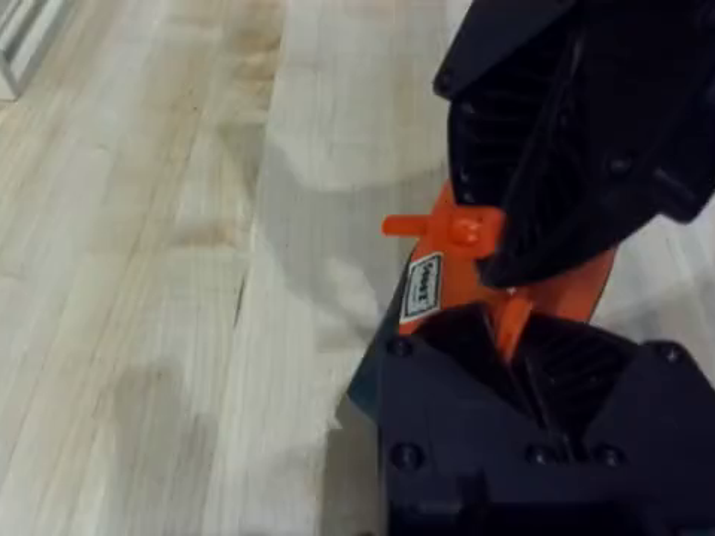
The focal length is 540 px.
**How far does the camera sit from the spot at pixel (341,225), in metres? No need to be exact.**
0.34

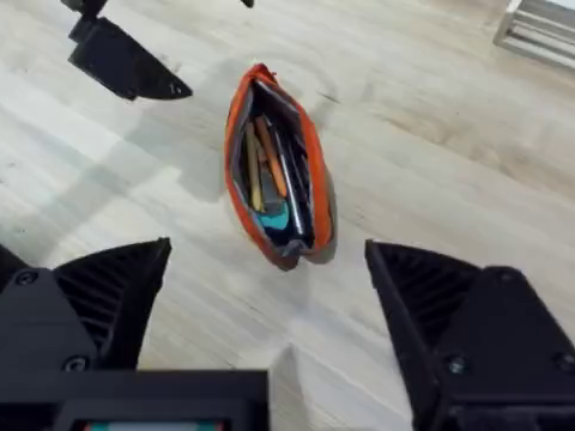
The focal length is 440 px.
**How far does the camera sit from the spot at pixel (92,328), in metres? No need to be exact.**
0.12

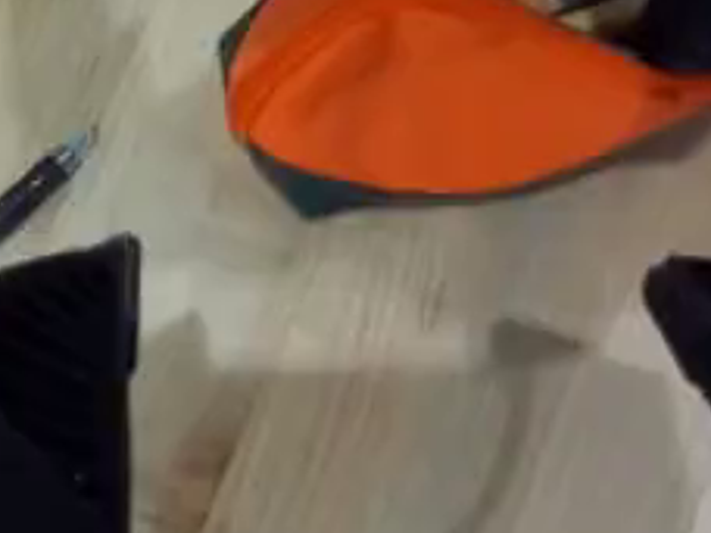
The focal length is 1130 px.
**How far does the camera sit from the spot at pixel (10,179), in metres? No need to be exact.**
0.40

